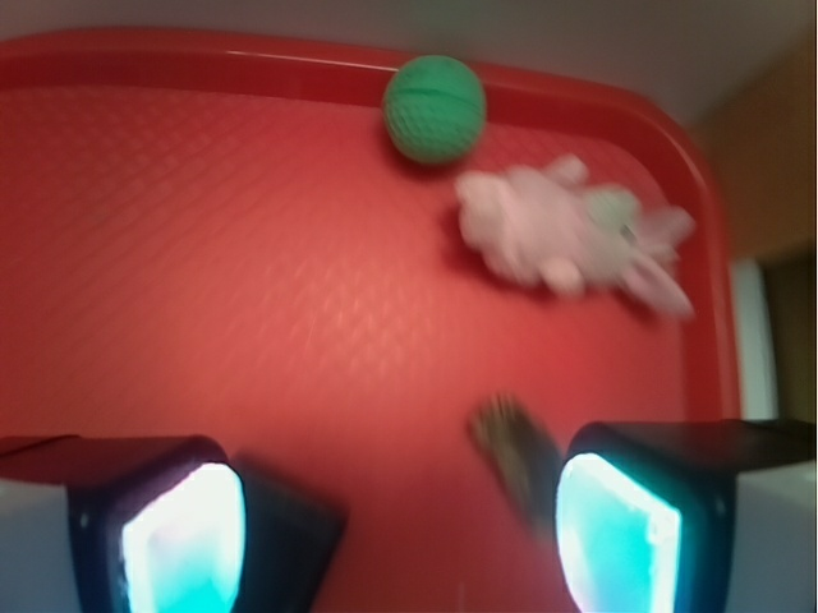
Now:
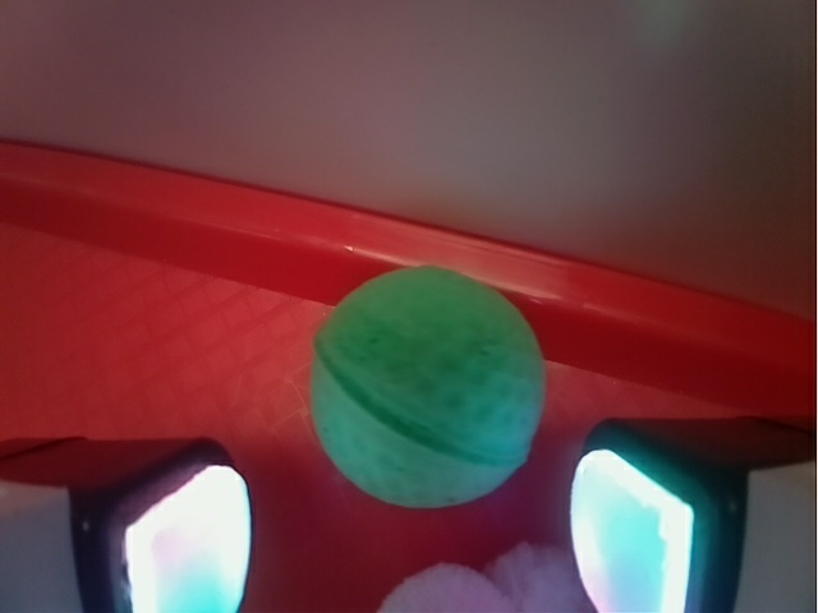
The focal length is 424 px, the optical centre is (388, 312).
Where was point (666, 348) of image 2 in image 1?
[561, 108]
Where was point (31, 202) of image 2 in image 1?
[182, 64]
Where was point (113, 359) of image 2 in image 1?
[264, 155]
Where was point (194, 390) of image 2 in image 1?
[322, 164]
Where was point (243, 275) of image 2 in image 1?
[336, 98]
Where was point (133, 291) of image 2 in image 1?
[266, 116]
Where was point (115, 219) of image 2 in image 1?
[254, 68]
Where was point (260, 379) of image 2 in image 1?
[359, 153]
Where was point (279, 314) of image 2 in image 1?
[361, 119]
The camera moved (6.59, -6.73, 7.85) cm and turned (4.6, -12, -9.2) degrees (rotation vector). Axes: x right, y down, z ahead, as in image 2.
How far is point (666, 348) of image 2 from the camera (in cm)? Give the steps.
Match in image 1: (561, 108)
Lens distortion: too large to triangulate
Estimated depth: about 8.6 cm
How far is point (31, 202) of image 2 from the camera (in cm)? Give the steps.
Match in image 1: (182, 64)
Lens distortion: too large to triangulate
Estimated depth: about 10.7 cm
